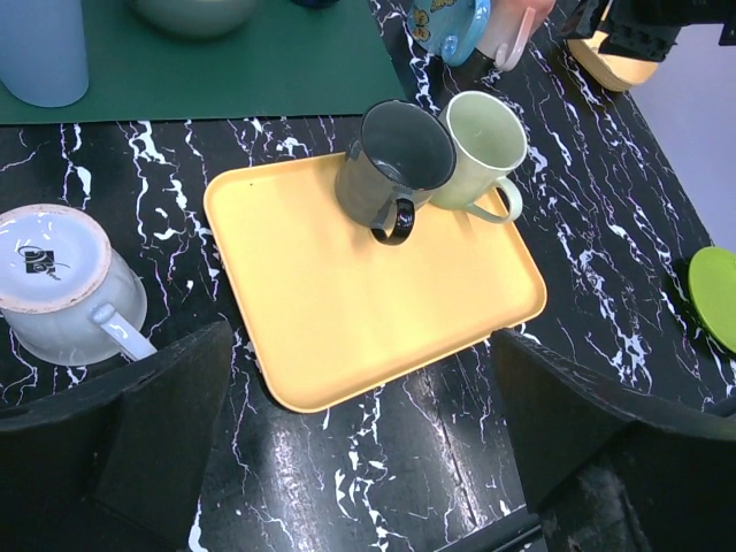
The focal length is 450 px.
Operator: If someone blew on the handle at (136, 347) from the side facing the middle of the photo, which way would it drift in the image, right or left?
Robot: Left.
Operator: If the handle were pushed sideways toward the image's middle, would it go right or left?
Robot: Right.
